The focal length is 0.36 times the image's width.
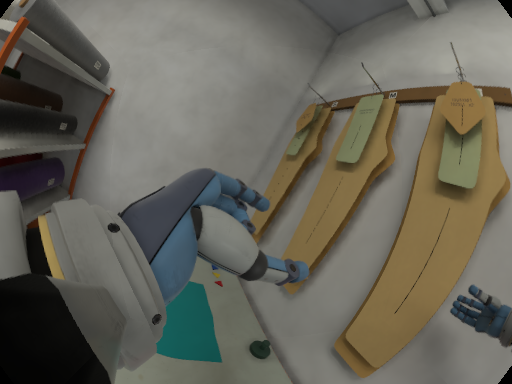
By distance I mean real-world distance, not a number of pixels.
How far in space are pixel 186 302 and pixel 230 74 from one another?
1452 mm

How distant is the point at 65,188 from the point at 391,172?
2.028 m

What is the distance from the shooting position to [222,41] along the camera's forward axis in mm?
1111

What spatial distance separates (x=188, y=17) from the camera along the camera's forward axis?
952 millimetres

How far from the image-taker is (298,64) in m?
1.365

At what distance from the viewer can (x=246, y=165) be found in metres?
1.430

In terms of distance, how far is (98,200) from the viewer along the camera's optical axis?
1069 mm

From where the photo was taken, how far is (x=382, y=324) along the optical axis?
0.286 m

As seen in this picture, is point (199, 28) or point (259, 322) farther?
point (199, 28)

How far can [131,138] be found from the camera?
42.50 inches

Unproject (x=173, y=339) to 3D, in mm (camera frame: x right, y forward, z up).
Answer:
(-243, 389, -434)

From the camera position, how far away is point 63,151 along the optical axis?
0.864 meters

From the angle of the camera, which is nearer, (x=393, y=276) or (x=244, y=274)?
(x=244, y=274)

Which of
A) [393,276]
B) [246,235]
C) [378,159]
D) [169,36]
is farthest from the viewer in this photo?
[169,36]

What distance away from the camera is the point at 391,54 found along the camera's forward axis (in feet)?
2.196

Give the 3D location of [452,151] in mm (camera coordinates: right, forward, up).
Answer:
(494, 272, 102)

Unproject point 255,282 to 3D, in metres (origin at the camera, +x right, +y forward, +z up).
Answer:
(-0.003, 0.873, -0.461)

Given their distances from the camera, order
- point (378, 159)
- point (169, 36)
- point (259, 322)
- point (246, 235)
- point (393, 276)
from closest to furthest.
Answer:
point (246, 235), point (393, 276), point (378, 159), point (259, 322), point (169, 36)

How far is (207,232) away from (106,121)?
1484mm

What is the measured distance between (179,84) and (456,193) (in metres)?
1.542

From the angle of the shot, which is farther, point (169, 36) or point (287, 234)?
point (169, 36)

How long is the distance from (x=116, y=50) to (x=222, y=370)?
192.6cm

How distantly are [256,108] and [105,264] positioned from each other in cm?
147.4
